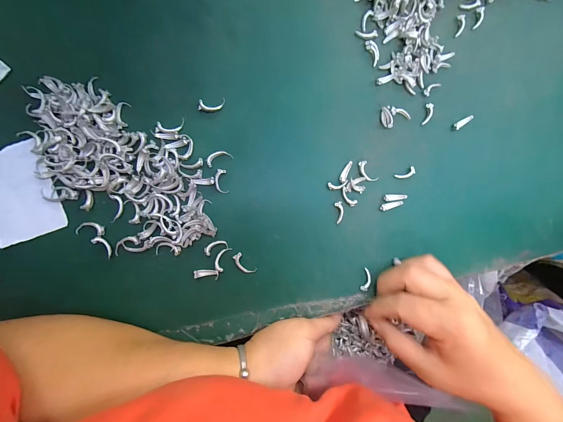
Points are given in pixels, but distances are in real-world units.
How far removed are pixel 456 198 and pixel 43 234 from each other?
0.37m

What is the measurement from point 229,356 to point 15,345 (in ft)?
0.44

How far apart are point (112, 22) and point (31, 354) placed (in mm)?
258

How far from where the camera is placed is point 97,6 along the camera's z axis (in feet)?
0.76

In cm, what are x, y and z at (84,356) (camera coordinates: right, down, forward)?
(-13.1, 9.7, 17.9)

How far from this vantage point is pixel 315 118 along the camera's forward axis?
0.818 feet

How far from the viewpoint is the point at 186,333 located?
9.21 inches

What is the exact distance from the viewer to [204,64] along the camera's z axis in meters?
0.24

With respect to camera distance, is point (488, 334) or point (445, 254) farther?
point (445, 254)

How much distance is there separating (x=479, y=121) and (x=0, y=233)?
0.43 meters

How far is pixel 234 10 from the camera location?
24.1 centimetres

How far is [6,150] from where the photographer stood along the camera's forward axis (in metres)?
0.22

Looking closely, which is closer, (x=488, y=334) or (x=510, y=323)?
(x=488, y=334)

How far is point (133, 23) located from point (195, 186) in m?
0.15

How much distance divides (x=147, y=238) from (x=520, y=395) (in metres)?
0.31

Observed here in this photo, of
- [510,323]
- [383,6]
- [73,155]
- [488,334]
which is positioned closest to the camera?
[488,334]

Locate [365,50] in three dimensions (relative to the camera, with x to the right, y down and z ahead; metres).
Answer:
(0.079, -0.150, 0.252)

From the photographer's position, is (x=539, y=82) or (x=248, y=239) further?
(x=539, y=82)

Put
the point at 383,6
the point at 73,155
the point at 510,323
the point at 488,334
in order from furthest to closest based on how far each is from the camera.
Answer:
the point at 510,323
the point at 383,6
the point at 73,155
the point at 488,334

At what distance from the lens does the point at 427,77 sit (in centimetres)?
25.6

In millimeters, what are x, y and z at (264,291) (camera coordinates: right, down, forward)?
(-16, 72, 243)

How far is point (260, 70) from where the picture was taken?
0.24 metres

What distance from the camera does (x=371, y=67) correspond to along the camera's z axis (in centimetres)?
25.4
